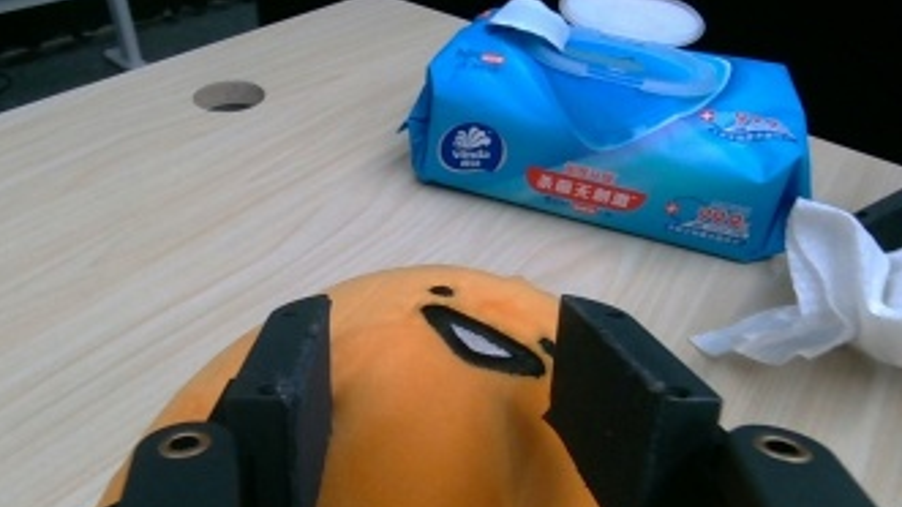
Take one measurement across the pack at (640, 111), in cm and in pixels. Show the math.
True size ≈ 18.3 cm
Endpoints: (434, 60), (804, 153)
Size in the image = √((804 − 434)² + (153 − 60)²) = 382 px
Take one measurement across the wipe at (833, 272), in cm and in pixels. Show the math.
True size ≈ 5.5 cm
Endpoints: (831, 347), (835, 208)
Size in the image = √((835 − 831)² + (347 − 208)²) = 139 px
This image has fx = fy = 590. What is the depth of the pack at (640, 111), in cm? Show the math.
Depth = focal length × true size ÷ size in the image = 590 × 18.3 ÷ 382 = 28.3 cm
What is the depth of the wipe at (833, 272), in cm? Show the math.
Depth = focal length × true size ÷ size in the image = 590 × 5.5 ÷ 139 = 23.3 cm
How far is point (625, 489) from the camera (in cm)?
8.0
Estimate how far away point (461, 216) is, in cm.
32.5
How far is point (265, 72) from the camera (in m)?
0.445
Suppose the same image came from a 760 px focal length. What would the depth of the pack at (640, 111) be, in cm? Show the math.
Depth = focal length × true size ÷ size in the image = 760 × 18.3 ÷ 382 = 36.4 cm
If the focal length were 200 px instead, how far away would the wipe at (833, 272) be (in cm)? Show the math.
Depth = focal length × true size ÷ size in the image = 200 × 5.5 ÷ 139 = 7.9 cm
